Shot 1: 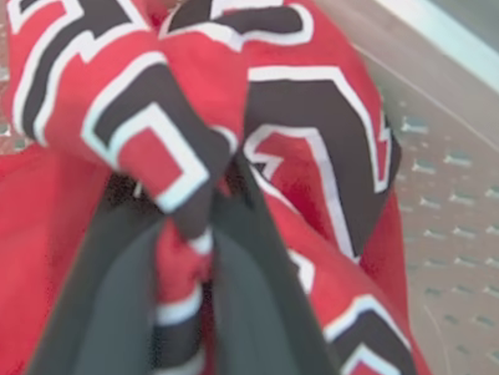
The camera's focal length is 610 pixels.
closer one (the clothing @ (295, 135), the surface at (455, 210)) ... The clothing @ (295, 135)
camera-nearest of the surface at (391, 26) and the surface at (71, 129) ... The surface at (71, 129)
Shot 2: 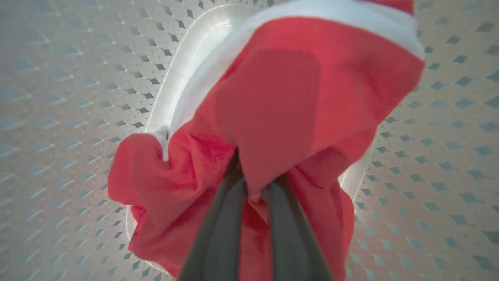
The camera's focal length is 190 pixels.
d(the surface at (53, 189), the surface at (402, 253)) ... 20.9 cm
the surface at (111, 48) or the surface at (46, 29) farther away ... The surface at (111, 48)
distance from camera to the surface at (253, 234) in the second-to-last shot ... 7.6 cm
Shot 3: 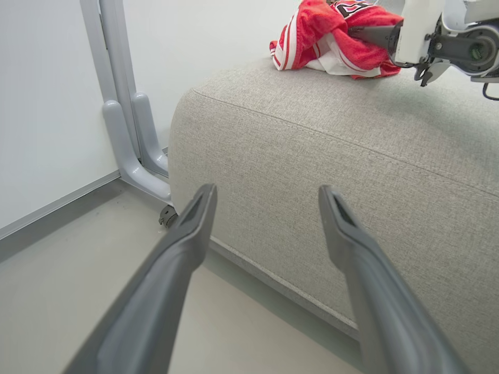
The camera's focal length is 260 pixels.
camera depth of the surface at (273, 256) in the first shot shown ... 7.4 cm
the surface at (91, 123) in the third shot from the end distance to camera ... 7.7 cm
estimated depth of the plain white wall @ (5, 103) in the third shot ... 37.4 cm
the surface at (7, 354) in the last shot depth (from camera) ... 35.5 cm
